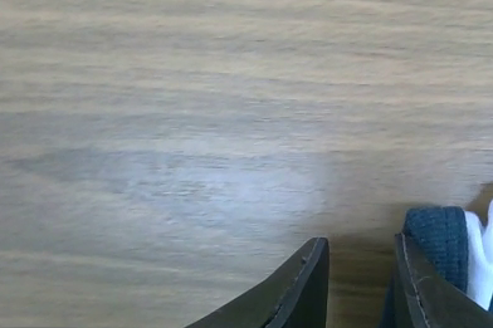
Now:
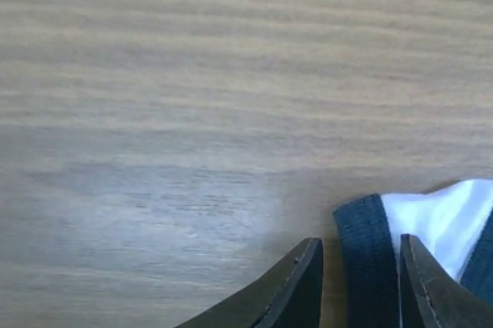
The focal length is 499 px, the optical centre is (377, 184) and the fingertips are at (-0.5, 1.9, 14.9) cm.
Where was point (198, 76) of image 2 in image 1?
[172, 58]
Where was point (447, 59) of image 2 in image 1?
[433, 33]
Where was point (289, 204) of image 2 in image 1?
[268, 189]
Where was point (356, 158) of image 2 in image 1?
[336, 142]
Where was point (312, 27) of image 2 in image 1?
[289, 2]
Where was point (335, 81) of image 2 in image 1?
[313, 59]
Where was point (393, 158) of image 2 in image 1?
[375, 141]
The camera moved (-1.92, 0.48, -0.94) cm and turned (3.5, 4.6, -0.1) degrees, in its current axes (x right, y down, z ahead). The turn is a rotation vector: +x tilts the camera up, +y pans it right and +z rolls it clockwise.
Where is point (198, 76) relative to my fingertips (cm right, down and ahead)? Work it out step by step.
Match in image 1: (172, 58)
Lens distortion: small
Without the rotation = (172, 58) rotated by (-3.5, -4.6, 0.1) degrees = (127, 86)
Parallax in x = 127 - 198 = -71 px
Pixels from centre = 127 - 377 = -250 px
Depth = (focal length * move right - pixels from centre * move ahead) / parallax = (499 * (-1.92) - (-250) * (-0.94)) / (-71) = (-958.08 - 235) / (-71) = -1193.08 / (-71) = 16.8 cm
Right of the camera = (x - centre x) * depth / focal length = (198 - 377) * 16.8 / 499 = -6.0 cm
Down from the camera = (y - centre y) * depth / focal length = (76 - 184) * 16.8 / 499 = -3.6 cm
Offset = (right, down, depth) - fingertips = (-6.0, -3.6, 16.8) - (-0.5, 1.9, 14.9) = (-5.5, -5.5, 1.9) cm
Between the fingers? no
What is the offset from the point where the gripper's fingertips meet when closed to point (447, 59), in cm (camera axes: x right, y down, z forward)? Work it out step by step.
Match in image 1: (433, 33)
Lens distortion: small
Without the rotation = (433, 33) rotated by (-3.5, -4.6, 0.1) degrees = (392, 67)
Parallax in x = 392 - 447 = -55 px
Pixels from centre = 392 - 377 = 15 px
Depth = (focal length * move right - pixels from centre * move ahead) / parallax = (499 * (-1.92) - 15 * (-0.94)) / (-55) = (-958.08 - (-14.1)) / (-55) = -943.98 / (-55) = 17.2 cm
Right of the camera = (x - centre x) * depth / focal length = (447 - 377) * 17.2 / 499 = 2.4 cm
Down from the camera = (y - centre y) * depth / focal length = (59 - 184) * 17.2 / 499 = -4.3 cm
Offset = (right, down, depth) - fingertips = (2.4, -4.3, 17.2) - (-0.5, 1.9, 14.9) = (2.9, -6.2, 2.3) cm
Between the fingers? no
